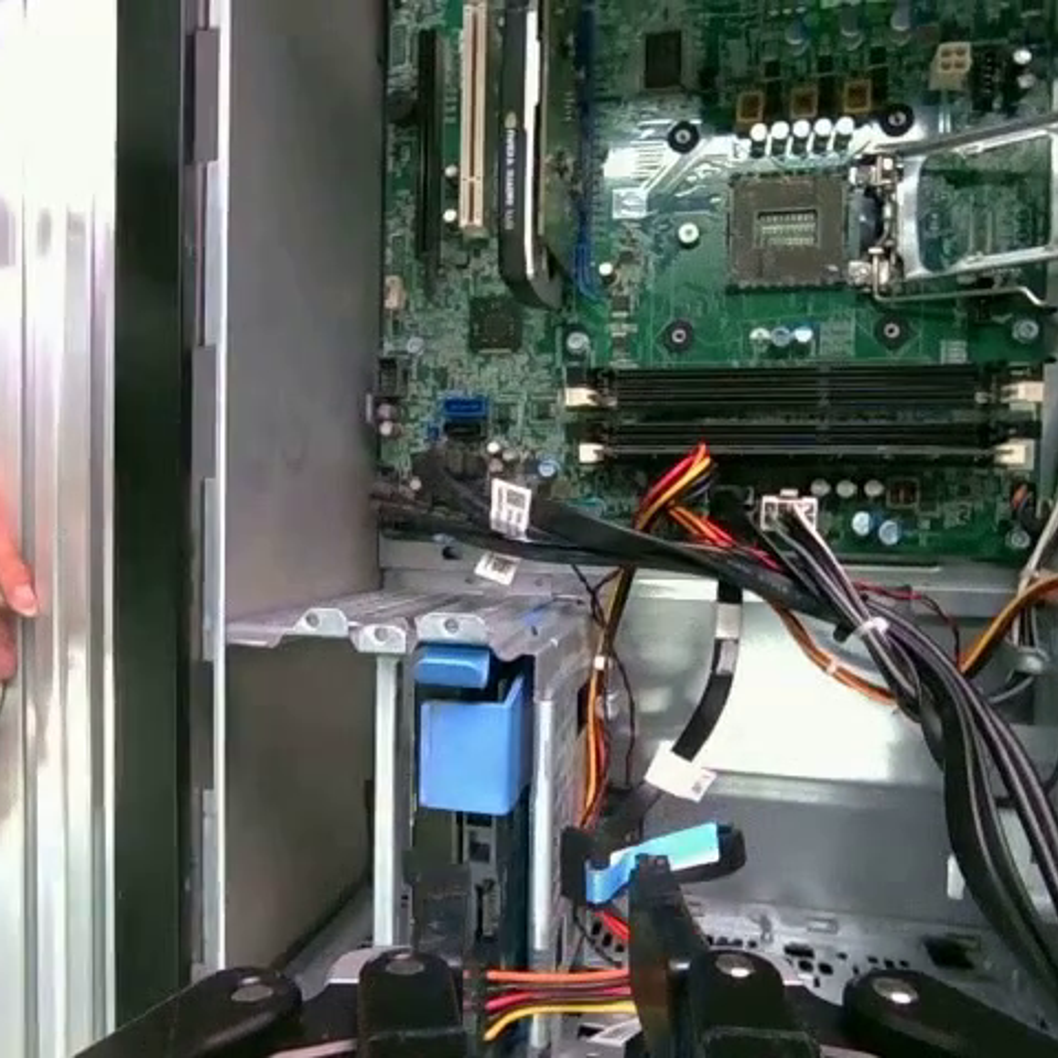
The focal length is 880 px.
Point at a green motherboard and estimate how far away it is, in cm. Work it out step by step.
Position in the image: (638, 203)
Edges: (387, 260), (1048, 284)
Size in the image = sqrt((1048 - 387)**2 + (284 - 260)**2) = 661 px
Physical size ~ 23.8 cm
Depth = focal length * physical size / size in the image = 880 * 23.8 / 661 = 31.7 cm
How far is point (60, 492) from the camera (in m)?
0.424
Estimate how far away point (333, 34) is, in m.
0.318
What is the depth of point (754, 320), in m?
0.323
